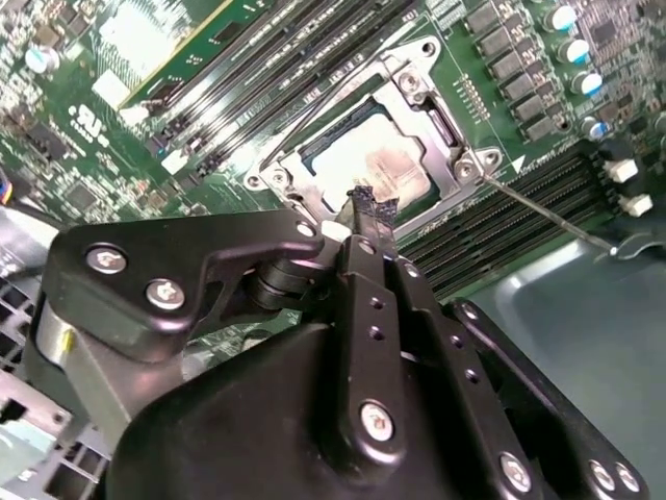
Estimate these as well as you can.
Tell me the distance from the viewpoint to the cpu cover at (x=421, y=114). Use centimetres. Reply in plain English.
About 16.9 cm.

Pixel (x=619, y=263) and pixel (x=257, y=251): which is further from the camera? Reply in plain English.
Looks like pixel (x=619, y=263).

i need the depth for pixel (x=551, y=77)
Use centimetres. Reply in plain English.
Its depth is about 16.8 cm.

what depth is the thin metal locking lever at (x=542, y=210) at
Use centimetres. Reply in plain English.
Approximately 19.3 cm.

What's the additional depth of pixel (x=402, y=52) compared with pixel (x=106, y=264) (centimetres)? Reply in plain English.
The gap is 9.2 cm.

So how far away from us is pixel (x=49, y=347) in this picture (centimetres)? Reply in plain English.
Its depth is about 7.4 cm.

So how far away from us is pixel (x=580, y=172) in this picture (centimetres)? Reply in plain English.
Pixel (x=580, y=172) sits about 18.4 cm away.

